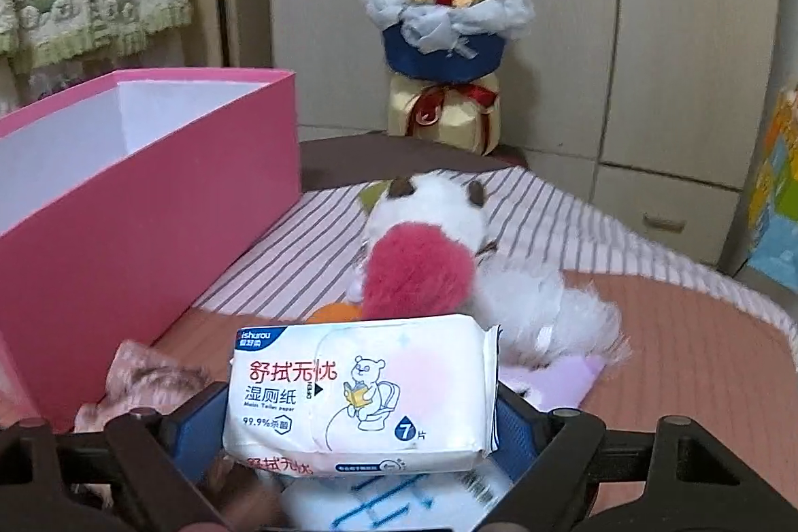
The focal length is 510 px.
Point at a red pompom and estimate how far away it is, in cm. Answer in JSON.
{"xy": [419, 271], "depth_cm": 22.0}
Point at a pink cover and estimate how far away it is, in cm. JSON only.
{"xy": [94, 265], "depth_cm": 22.0}
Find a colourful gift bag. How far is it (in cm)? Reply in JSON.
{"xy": [786, 220], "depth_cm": 47.6}
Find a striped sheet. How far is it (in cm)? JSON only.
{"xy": [298, 269], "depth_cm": 33.9}
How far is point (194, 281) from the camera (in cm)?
30.4
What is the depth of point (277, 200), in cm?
38.8
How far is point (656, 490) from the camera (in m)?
0.06
